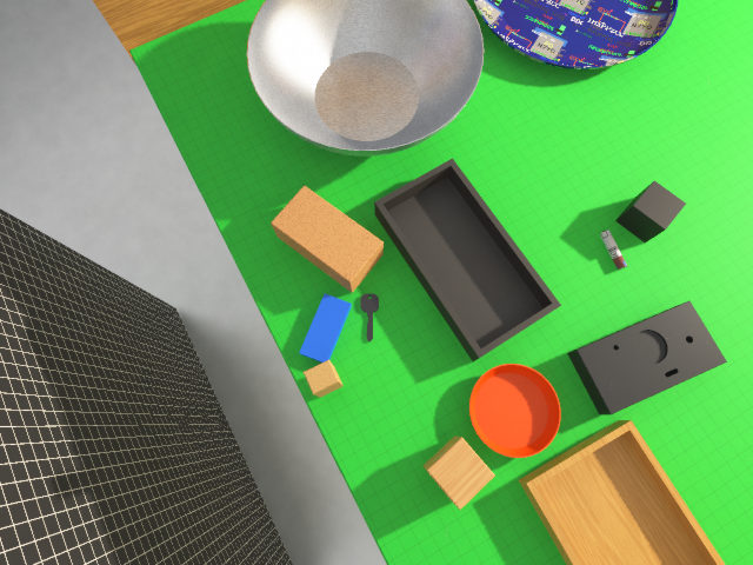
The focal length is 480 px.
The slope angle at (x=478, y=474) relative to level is 0 degrees.
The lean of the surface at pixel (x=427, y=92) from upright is 49 degrees.
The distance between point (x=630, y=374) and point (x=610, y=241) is 144 mm.
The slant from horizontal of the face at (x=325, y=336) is 0 degrees.
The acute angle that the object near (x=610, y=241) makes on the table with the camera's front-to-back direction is 19 degrees.
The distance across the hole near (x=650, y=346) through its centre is 34 mm.
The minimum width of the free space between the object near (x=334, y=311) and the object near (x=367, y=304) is 9 mm.
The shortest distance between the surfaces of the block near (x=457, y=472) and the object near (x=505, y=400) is 15 mm.
